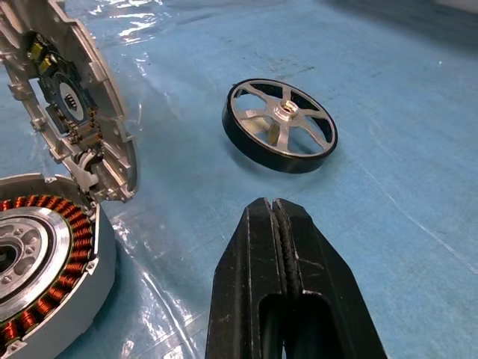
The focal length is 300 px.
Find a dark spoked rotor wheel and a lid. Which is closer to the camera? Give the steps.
Dark spoked rotor wheel: pixel (248, 131), depth ~ 19.3 cm
Lid: pixel (40, 30), depth ~ 10.1 cm
Compare the depths: 10.1 < 19.3
Answer: lid
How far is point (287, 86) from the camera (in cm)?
24.0
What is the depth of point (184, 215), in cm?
18.4
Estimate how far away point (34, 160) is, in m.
0.22
